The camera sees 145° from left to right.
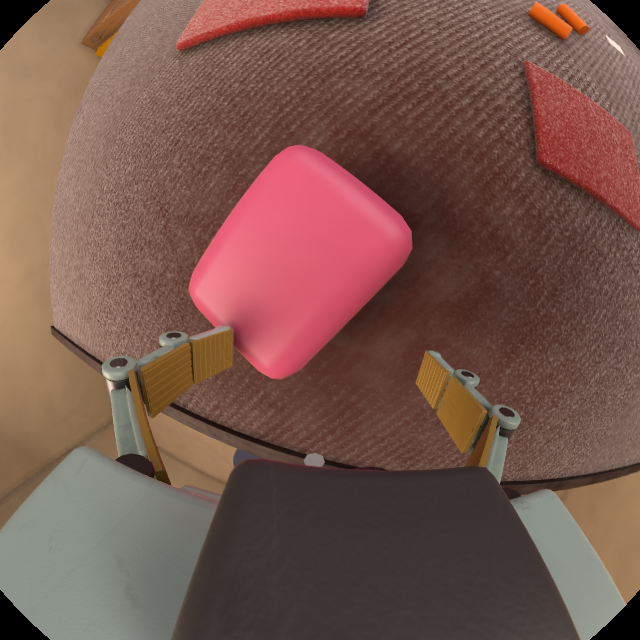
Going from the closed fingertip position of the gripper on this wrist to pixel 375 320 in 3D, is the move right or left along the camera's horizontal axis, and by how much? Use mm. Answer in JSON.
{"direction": "right", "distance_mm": 62}

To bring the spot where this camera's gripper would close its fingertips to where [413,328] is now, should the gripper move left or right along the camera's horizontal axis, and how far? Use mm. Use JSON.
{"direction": "right", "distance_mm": 106}

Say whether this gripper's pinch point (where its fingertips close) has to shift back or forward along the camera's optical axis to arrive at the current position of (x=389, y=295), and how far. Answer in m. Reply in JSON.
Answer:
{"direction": "forward", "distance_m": 0.070}

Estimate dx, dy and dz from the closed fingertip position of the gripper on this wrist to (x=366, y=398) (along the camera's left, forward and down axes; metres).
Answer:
(-0.058, 0.104, 0.071)

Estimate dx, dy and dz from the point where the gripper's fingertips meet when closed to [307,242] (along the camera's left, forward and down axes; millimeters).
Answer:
(10, -43, -80)

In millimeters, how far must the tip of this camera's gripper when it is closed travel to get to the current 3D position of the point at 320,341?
22

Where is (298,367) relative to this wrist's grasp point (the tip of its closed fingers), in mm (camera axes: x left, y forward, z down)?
(18, -7, 9)

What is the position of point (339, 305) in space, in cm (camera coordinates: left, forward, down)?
(-1.3, 16.8, -1.0)

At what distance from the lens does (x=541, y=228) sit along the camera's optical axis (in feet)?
0.688

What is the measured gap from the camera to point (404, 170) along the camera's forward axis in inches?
9.31

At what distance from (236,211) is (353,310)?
0.372 ft

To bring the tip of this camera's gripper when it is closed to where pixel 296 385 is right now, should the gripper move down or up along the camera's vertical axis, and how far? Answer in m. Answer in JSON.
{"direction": "down", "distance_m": 0.058}

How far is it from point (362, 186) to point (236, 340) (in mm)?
148

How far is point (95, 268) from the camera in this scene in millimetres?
379

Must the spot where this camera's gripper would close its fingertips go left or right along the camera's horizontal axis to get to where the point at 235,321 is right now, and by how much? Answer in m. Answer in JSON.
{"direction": "left", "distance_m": 0.066}

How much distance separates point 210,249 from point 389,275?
13.7cm

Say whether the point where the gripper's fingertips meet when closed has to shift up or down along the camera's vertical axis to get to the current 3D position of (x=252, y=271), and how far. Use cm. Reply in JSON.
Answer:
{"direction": "up", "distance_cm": 6.3}

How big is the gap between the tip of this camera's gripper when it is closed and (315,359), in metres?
0.109

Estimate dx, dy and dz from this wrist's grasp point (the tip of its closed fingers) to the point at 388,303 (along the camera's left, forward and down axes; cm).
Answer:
(-7.5, 7.2, -4.7)

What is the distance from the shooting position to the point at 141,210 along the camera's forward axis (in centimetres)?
32.1
